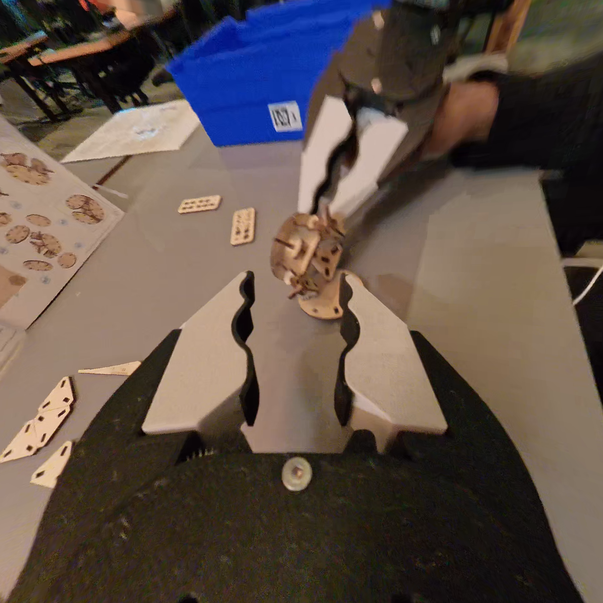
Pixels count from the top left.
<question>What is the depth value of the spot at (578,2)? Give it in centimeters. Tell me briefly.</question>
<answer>The distance between the lens and the spot at (578,2) is 216.1 centimeters.</answer>
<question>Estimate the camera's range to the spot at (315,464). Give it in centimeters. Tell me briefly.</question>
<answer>From the viewpoint of this photo, the spot at (315,464) is 5.2 centimeters away.</answer>
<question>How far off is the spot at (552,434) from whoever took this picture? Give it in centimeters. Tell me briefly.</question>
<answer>In camera coordinates, the spot at (552,434) has a depth of 13.6 centimeters.</answer>
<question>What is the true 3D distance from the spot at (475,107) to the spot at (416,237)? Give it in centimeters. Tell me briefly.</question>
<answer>The spot at (475,107) and the spot at (416,237) are 10.9 centimeters apart.</answer>
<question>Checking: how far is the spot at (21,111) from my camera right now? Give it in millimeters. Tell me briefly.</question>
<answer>The depth of the spot at (21,111) is 3533 millimeters.</answer>
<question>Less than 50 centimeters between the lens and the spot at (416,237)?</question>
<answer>yes</answer>
